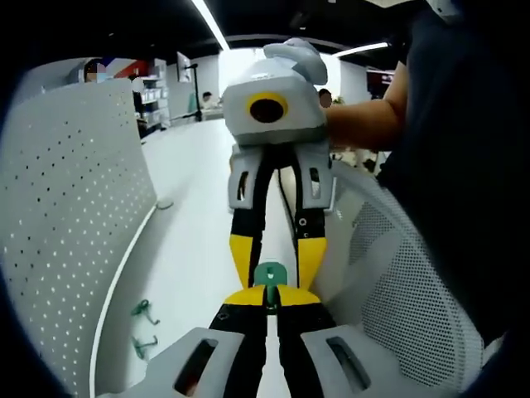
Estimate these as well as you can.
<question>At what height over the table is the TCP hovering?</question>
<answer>0.151 meters</answer>
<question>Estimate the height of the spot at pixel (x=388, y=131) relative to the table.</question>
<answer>0.228 meters</answer>
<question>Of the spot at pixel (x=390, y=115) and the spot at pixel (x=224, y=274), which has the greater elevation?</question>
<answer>The spot at pixel (x=390, y=115)</answer>
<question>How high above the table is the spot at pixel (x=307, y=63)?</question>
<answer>0.291 meters</answer>
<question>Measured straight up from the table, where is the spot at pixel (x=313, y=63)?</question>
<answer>0.292 meters</answer>
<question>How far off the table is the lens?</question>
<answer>0.265 meters</answer>
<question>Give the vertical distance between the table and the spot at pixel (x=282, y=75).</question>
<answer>0.277 meters</answer>
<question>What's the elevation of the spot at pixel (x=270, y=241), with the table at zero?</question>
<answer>0.000 meters</answer>
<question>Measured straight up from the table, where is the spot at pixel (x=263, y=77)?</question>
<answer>0.276 meters</answer>
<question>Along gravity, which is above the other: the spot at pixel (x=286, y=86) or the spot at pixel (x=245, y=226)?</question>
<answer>The spot at pixel (x=286, y=86)</answer>
